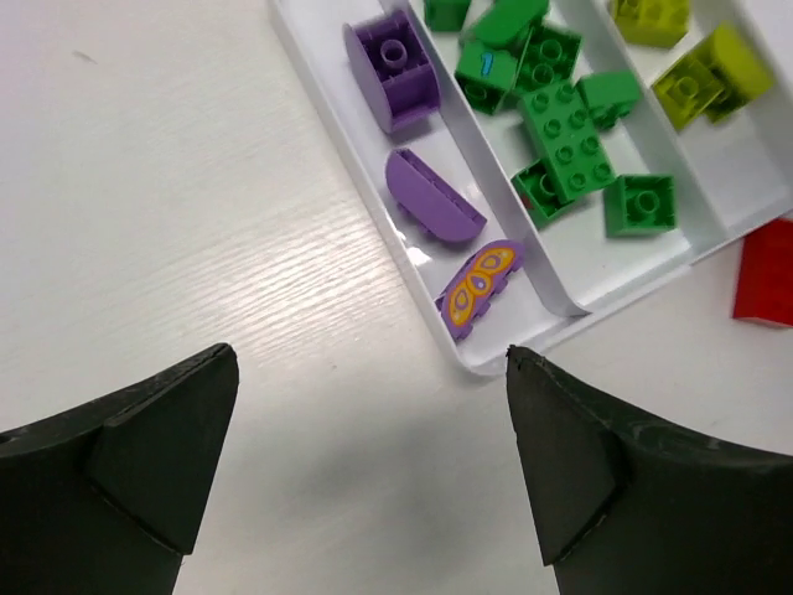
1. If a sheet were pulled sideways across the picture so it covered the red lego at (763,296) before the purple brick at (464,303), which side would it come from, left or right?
right
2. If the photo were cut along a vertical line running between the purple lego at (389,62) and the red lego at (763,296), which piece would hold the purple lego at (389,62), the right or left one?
left
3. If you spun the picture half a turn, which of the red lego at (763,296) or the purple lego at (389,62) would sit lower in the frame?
the purple lego
